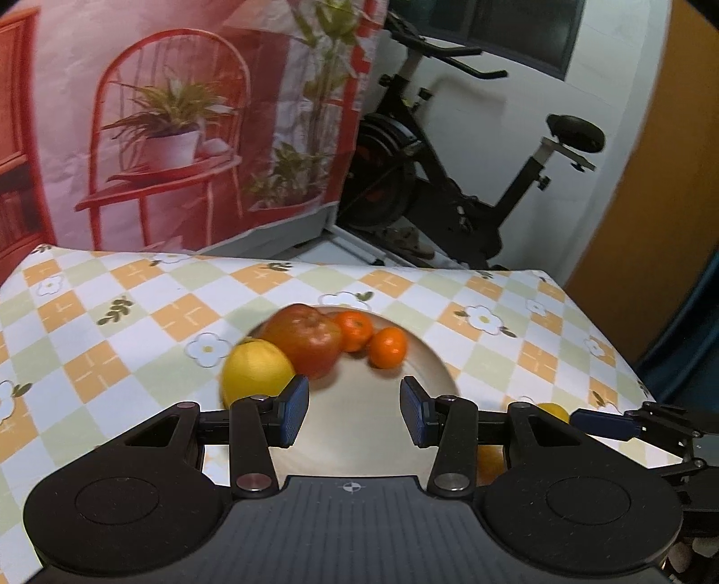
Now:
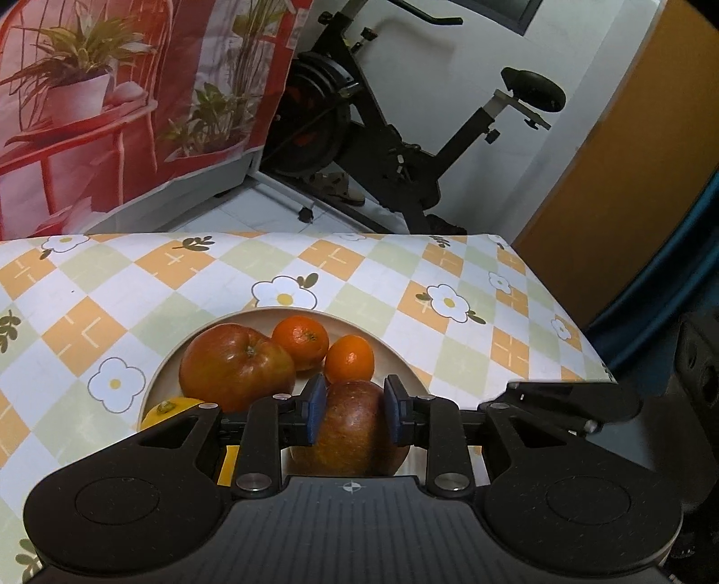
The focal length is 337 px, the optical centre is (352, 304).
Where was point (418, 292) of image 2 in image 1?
[457, 310]
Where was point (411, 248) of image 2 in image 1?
[456, 279]
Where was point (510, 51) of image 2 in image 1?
[554, 99]
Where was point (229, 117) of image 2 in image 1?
[306, 173]
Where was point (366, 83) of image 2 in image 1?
[427, 141]
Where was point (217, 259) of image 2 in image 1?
[294, 277]
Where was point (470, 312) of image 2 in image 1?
[502, 328]
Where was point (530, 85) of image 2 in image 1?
[571, 129]
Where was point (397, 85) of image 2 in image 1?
[457, 141]
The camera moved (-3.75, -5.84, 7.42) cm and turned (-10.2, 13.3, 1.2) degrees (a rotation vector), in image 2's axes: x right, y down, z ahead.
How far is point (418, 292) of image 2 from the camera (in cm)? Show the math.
Match in image 1: (457, 310)
Lens distortion: small
With the camera's turn undone = (457, 310) rotated by (10.2, -13.3, -1.2) degrees = (376, 249)
Parallax in y = 249 − 292 = -43 px
Pixels from centre = 249 − 304 = -55 px
Depth = (focal length × move down − pixels from centre × move ahead) ÷ parallax = (337 × (-5.84) − (-55) × 7.42) ÷ (-43) = (-1968.08 − (-408.1)) ÷ (-43) = -1559.98 ÷ (-43) = 36.3 cm
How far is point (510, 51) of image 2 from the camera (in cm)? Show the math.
Match in image 1: (554, 99)
Lens distortion: too large to triangulate
Depth by eye ≈ 88.4 cm
